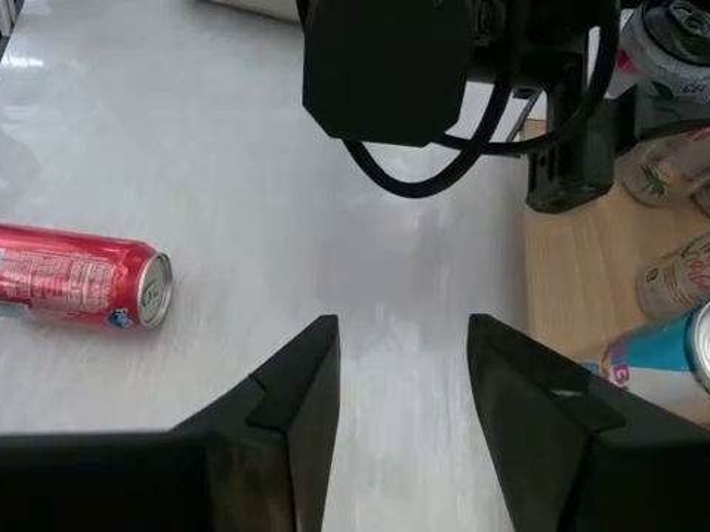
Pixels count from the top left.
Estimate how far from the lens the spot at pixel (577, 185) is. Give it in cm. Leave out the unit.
22.1
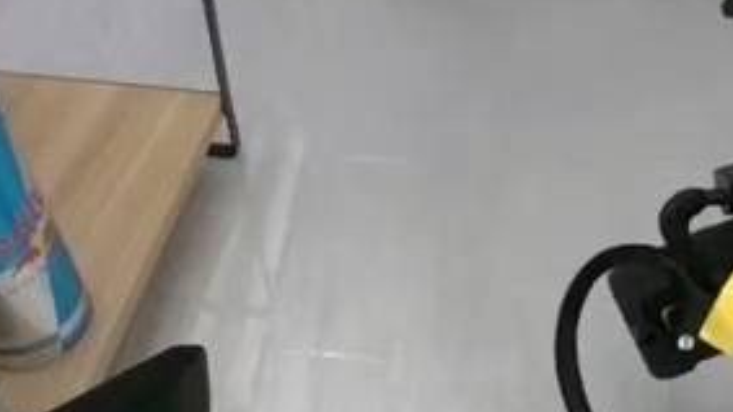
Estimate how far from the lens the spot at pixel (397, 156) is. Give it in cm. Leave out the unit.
53.0
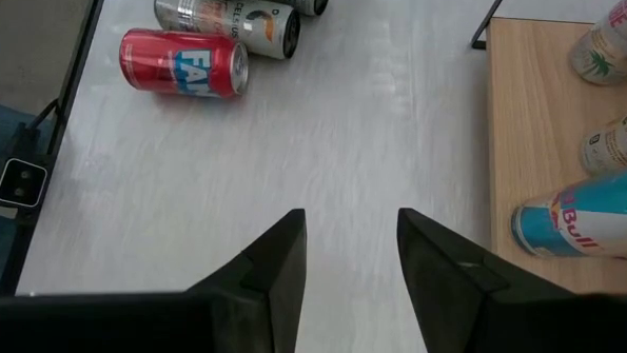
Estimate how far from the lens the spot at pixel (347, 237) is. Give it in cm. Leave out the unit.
35.9
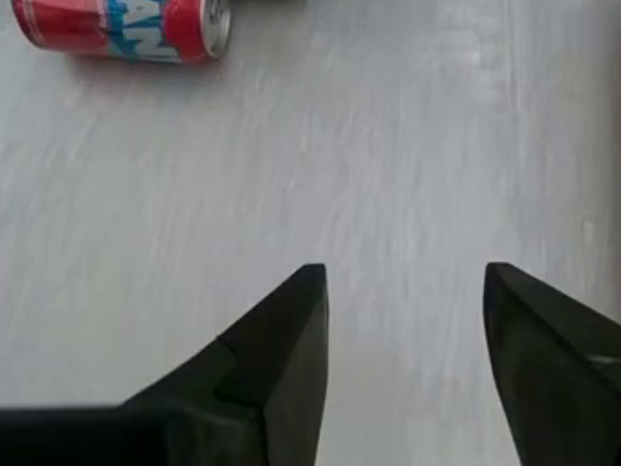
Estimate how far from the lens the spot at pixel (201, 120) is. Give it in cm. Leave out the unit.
40.1
